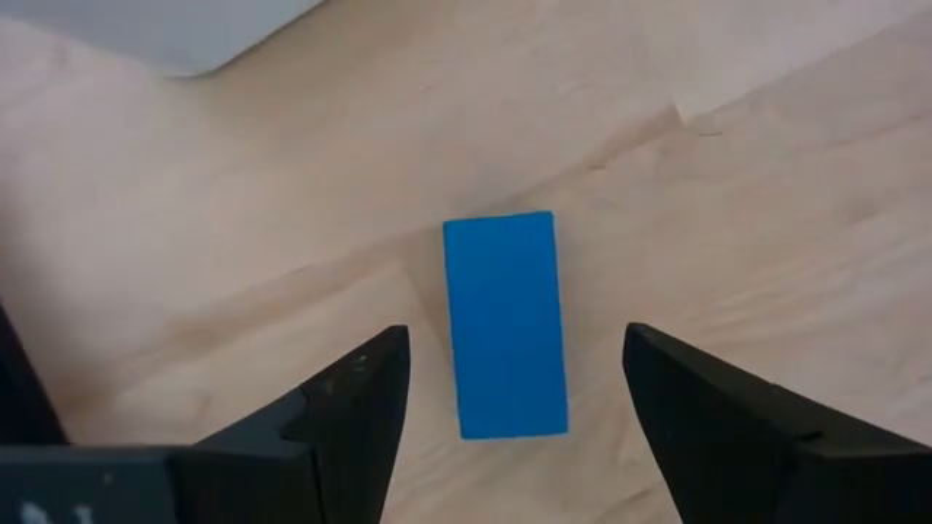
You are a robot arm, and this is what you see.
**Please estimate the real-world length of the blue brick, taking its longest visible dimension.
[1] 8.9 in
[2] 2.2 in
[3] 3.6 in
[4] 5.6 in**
2

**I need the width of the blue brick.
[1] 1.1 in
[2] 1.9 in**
1

